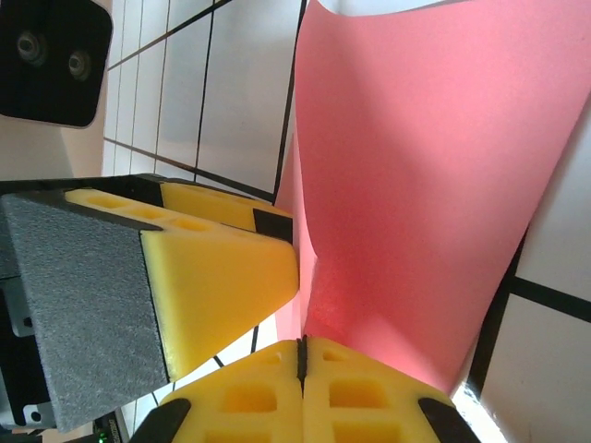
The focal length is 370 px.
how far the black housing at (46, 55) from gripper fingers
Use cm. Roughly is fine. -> 12 centimeters
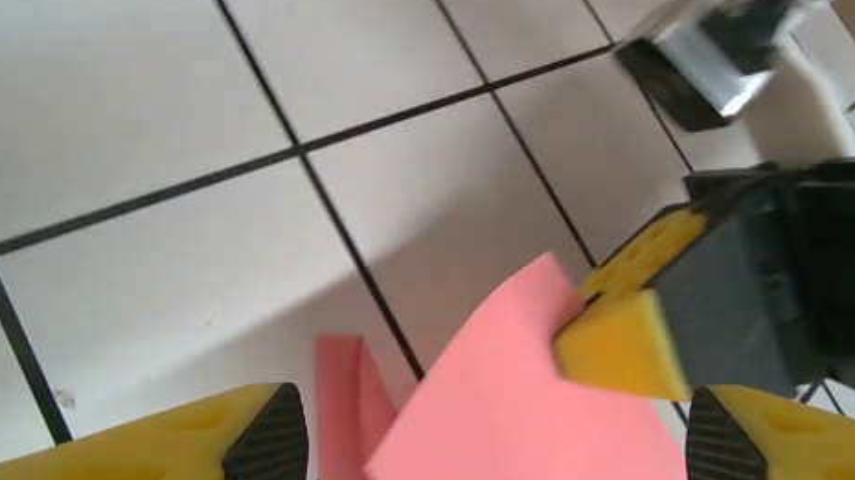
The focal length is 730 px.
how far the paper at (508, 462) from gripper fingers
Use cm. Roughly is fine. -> 13 centimeters
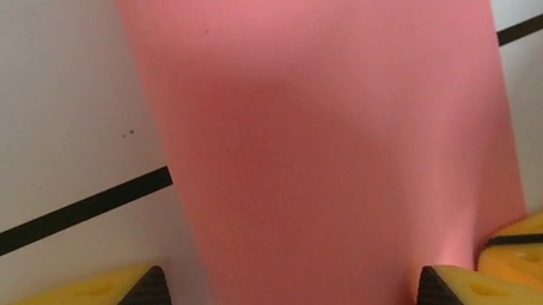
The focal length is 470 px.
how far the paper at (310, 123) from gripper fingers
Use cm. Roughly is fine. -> 3 centimeters
